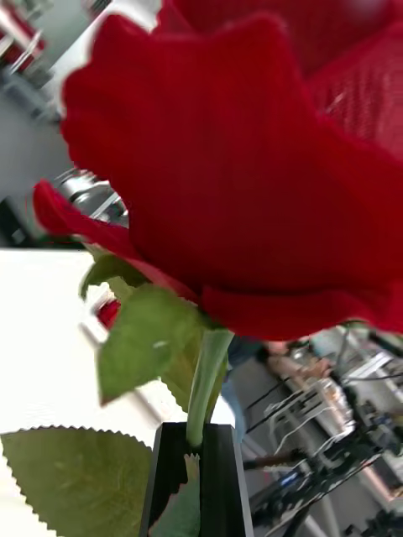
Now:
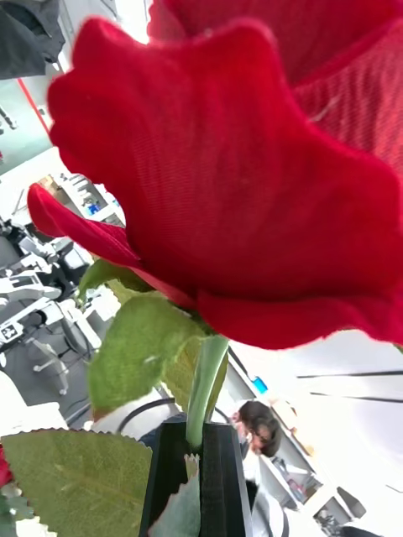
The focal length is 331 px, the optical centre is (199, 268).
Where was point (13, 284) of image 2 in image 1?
[90, 181]
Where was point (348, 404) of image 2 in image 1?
out of view
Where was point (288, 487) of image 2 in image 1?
[357, 344]
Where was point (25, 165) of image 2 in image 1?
[71, 51]
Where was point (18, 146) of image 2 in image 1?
[59, 29]
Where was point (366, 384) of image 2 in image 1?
out of view
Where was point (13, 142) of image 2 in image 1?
[52, 25]
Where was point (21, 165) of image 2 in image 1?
[67, 52]
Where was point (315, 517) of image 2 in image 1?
[381, 367]
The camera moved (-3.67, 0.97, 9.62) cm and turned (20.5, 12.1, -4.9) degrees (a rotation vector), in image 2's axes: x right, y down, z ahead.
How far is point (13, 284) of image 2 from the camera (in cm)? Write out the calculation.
Same point in image 1: (90, 181)
Lens distortion: small
Without the rotation = (90, 181) rotated by (-20.5, -12.1, 4.9) degrees = (14, 287)
Parallax in y = 287 - 284 = 3 px, too small to triangulate
Depth by eye ~ 189.3 cm
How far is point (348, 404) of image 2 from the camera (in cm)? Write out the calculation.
Same point in image 1: out of view, so can't triangulate
Depth by eye ~ 442.4 cm
